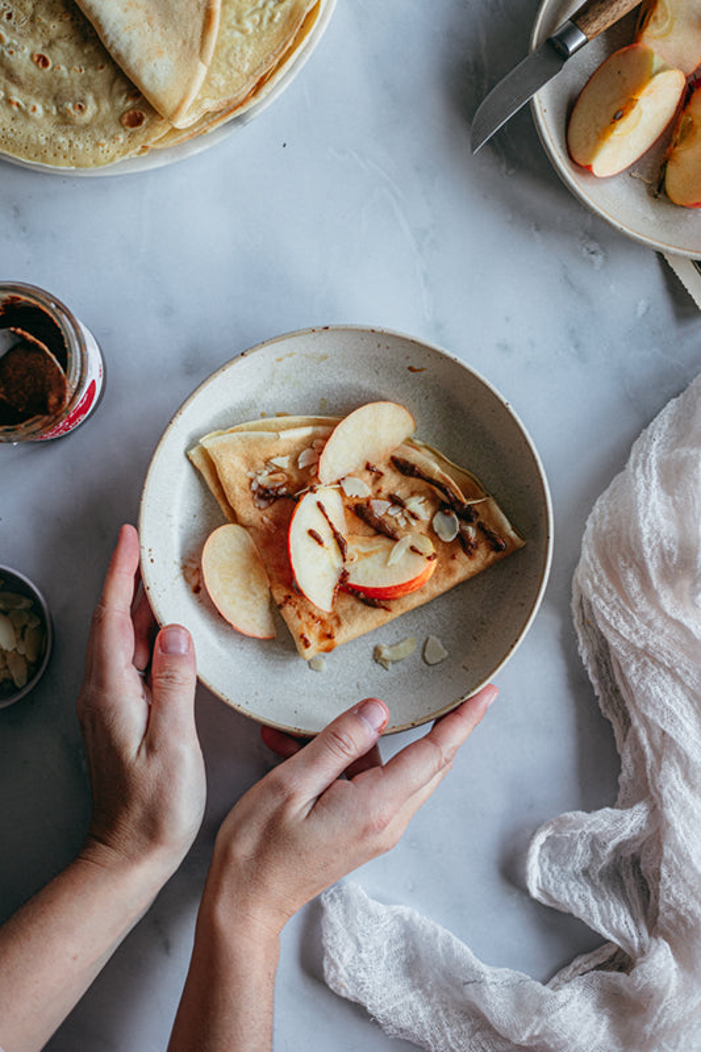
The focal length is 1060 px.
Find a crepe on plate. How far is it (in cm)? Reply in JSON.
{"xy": [380, 512], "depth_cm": 53.7}
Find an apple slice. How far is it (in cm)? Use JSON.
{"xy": [622, 109], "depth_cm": 51.6}
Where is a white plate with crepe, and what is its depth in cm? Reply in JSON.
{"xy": [447, 618], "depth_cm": 54.9}
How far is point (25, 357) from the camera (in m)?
0.51
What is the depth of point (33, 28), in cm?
50.0
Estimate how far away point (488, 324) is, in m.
0.57
